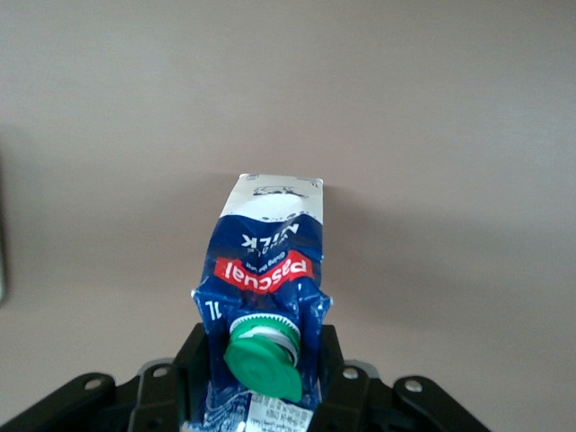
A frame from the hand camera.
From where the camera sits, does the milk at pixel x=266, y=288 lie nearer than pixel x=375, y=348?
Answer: Yes.
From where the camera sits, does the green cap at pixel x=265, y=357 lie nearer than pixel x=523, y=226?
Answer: Yes.
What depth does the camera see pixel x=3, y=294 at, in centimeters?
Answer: 40.3
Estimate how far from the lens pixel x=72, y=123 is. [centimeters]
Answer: 36.6
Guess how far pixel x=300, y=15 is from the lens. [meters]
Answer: 0.339
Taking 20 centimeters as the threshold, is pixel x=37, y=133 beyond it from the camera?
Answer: Yes.
